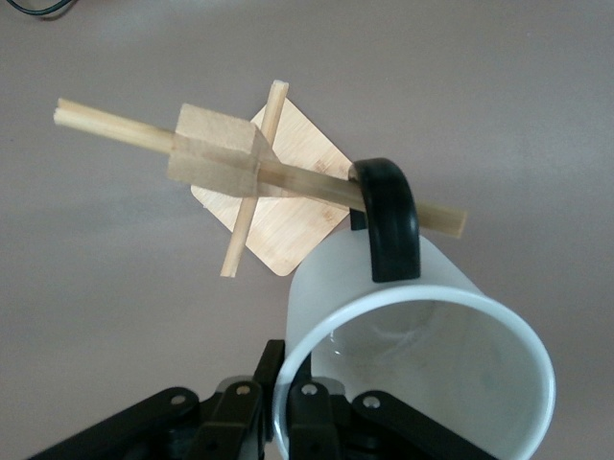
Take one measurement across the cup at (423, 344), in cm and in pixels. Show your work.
True size: about 8.3 cm
Edge pixels: (286, 343), (543, 345)
Apparent size = sqrt((543 - 286)^2 + (345 - 343)^2) = 257 px
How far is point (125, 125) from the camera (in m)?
0.141
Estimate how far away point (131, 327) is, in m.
0.473
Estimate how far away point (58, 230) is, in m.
0.460
